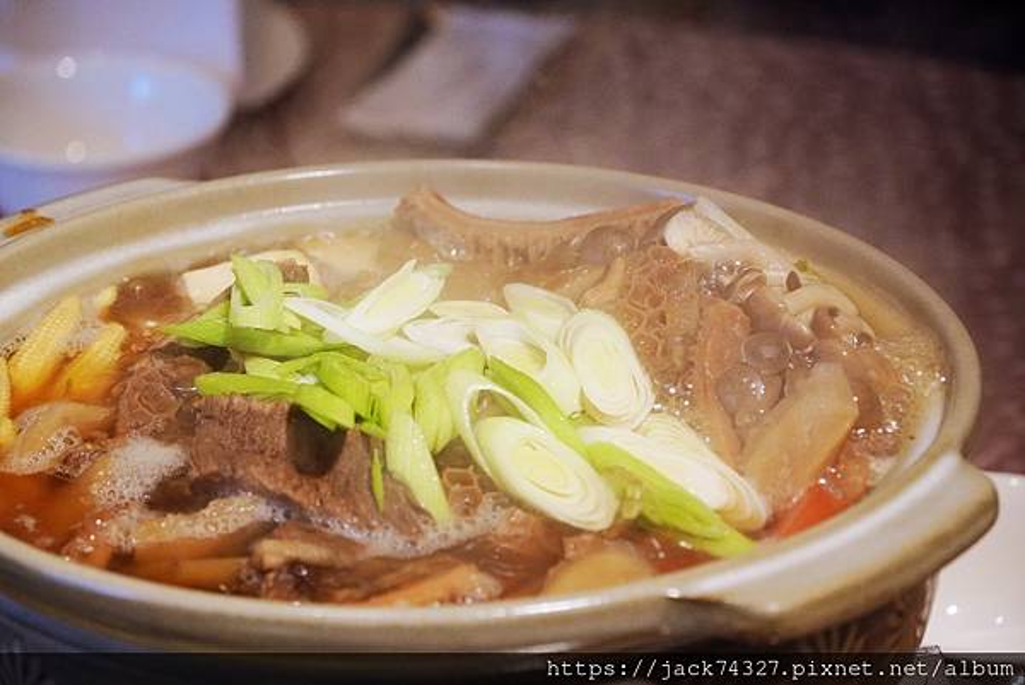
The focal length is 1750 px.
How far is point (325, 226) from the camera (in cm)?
53.9
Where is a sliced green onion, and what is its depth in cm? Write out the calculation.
Pixel: (667, 501)
Edge pixels: (588, 446), (740, 552)
Span in the image = sqrt((740 - 588)^2 + (552 - 446)^2) = 185 px
True span: about 4.2 cm
Depth = focal length * true span / span in the image = 1750 * 4.2 / 185 = 39.7 cm
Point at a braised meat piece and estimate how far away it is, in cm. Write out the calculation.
Pixel: (298, 463)
Edge pixels: (197, 417), (426, 521)
Span in the image = sqrt((426 - 197)^2 + (521 - 417)^2) = 252 px
True span: about 5.9 cm
Depth = focal length * true span / span in the image = 1750 * 5.9 / 252 = 41.0 cm
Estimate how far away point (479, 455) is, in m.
0.41
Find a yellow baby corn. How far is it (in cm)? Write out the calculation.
Pixel: (43, 349)
Edge pixels: (14, 402), (76, 298)
Span in the image = sqrt((76 - 14)^2 + (402 - 298)^2) = 121 px
True span: about 3.2 cm
Depth = focal length * true span / span in the image = 1750 * 3.2 / 121 = 46.3 cm
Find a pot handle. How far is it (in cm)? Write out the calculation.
Pixel: (849, 557)
Edge pixels: (682, 626), (993, 489)
Span in the image = sqrt((993 - 682)^2 + (626 - 489)^2) = 340 px
True span: about 6.9 cm
Depth = focal length * true span / span in the image = 1750 * 6.9 / 340 = 35.5 cm
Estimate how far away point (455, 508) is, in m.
0.40
